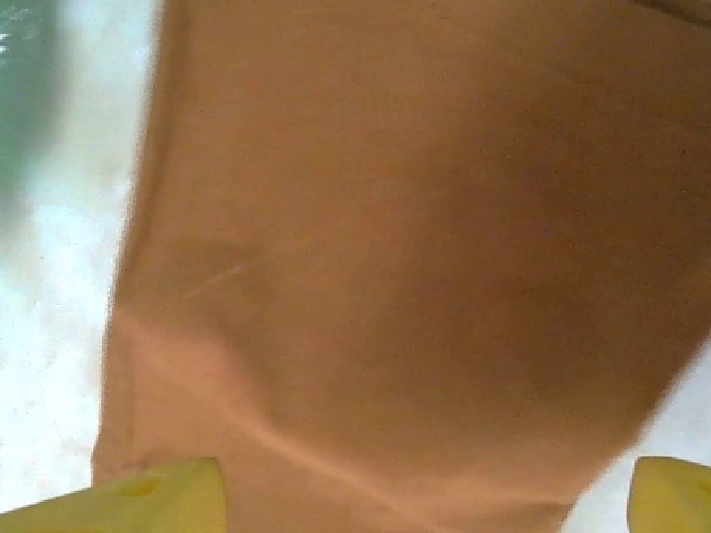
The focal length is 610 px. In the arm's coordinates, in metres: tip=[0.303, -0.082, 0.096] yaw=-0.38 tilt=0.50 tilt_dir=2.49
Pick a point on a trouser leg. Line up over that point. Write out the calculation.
Trouser leg: pixel (456, 236)
Where the gripper would land: (568, 303)
Error right in the picture ≈ -0.033 m
Error up in the picture ≈ 0.014 m
Picture right, in the arm's axes = (cos(yaw), sin(yaw)) = (cos(-0.38), sin(-0.38)) = (0.929, -0.371)
Picture up, in the arm's axes = (-sin(yaw), cos(yaw)) = (0.371, 0.929)
Move = error right × picture right + error up × picture up = -0.033 × (0.929, -0.371) + 0.014 × (0.371, 0.929) = (-0.025, 0.025) m
Target = tip + move = (0.303, -0.082) + (-0.025, 0.025) = (0.278, -0.057) m
Distance to move = √((-0.025)² + 0.025²) = 0.035 m
Lined up before moving (within 0.02 m)? 0.035 ≥ 0.02, so no
